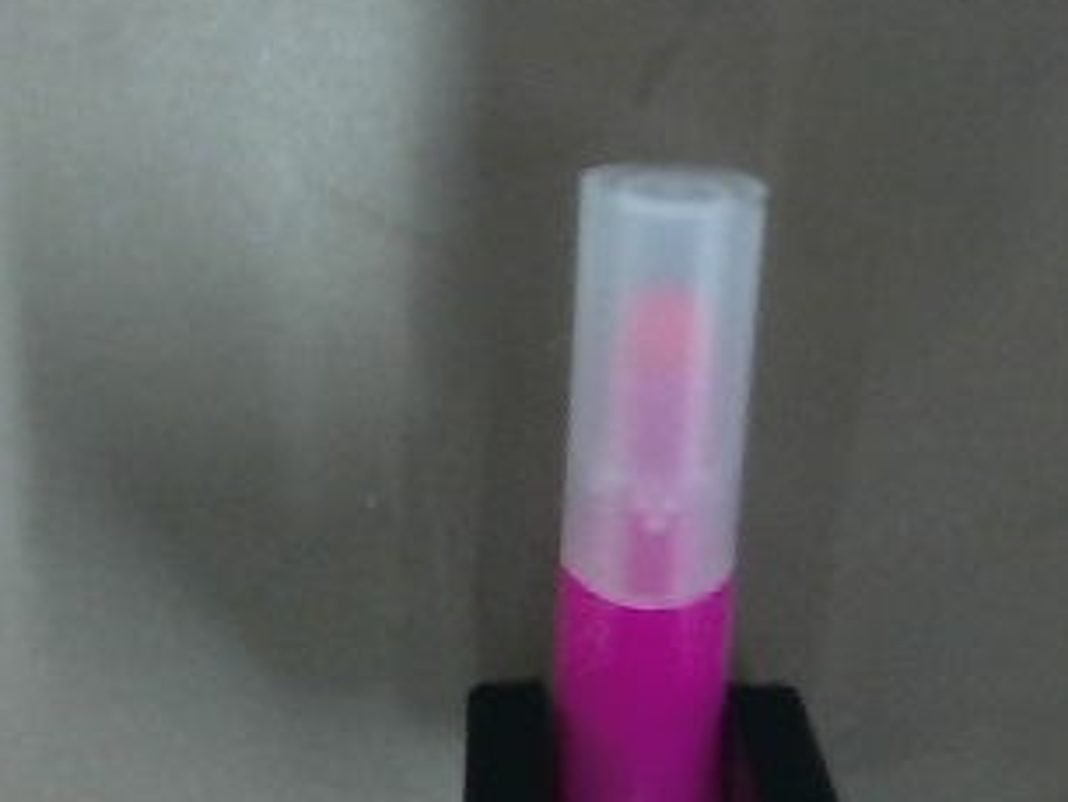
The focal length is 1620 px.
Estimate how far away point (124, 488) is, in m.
0.15
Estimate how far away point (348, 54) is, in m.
0.14
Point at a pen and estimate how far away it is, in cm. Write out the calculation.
Location: (663, 232)
Edges: (558, 599), (729, 608)
Apparent span = sqrt((729 - 558)**2 + (608 - 599)**2) = 171 px
Actual span ~ 1.6 cm
Depth = focal length * actual span / apparent span = 1620 * 1.6 / 171 = 15.2 cm
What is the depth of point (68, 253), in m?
0.15
